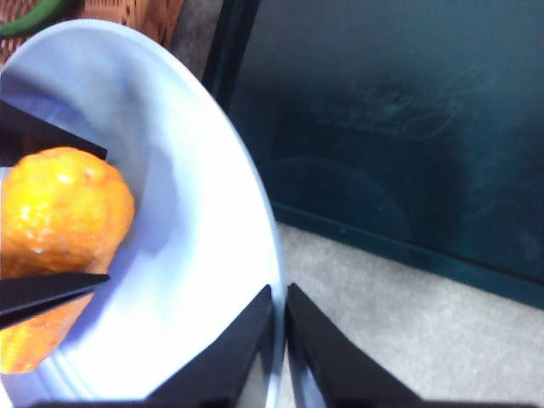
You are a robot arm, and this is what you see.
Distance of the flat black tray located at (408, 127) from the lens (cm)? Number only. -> 20.7
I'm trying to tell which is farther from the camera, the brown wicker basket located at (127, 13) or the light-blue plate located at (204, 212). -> brown wicker basket
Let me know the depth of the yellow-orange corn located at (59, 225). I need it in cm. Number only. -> 14.0
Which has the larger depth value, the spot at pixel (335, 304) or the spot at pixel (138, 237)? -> spot at pixel (335, 304)
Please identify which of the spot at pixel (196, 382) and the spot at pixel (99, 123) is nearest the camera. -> spot at pixel (196, 382)
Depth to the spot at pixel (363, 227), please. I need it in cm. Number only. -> 21.3
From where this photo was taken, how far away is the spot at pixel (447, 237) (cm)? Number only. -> 19.3
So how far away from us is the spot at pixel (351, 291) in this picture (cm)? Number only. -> 21.5
